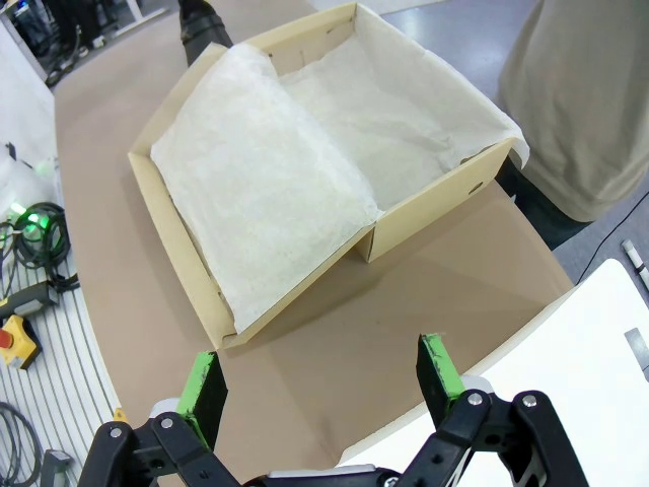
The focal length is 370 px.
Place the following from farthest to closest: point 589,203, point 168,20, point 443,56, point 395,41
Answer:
point 443,56 → point 168,20 → point 589,203 → point 395,41

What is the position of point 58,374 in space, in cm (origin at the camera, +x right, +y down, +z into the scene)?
(-50.3, 23.4, 53.7)

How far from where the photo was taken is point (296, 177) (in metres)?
0.381

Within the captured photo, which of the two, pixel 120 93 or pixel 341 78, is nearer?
pixel 341 78

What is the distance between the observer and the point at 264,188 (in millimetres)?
402

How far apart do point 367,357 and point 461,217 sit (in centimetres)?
22.0

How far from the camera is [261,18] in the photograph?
2.155 feet

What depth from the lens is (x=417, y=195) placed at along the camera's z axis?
1.131ft

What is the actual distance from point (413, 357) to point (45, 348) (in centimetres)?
67.3

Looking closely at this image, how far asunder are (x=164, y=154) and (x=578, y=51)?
0.627 meters

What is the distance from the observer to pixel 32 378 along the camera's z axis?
53.3 cm

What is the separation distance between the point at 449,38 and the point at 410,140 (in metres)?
1.995

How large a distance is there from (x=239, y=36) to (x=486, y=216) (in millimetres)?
572

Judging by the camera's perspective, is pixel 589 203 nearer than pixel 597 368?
No

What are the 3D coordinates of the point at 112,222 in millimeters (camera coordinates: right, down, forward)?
(-323, -42, 493)

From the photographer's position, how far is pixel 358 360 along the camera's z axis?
1.334 ft

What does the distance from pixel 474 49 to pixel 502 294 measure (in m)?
2.121

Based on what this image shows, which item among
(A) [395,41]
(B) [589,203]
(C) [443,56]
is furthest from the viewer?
(C) [443,56]

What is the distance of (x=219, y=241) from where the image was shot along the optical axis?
441mm

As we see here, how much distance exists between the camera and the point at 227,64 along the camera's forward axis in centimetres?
43.3

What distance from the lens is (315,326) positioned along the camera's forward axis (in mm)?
424

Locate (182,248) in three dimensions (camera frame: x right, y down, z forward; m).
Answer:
(-0.181, -0.003, 0.443)

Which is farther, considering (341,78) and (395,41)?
(341,78)
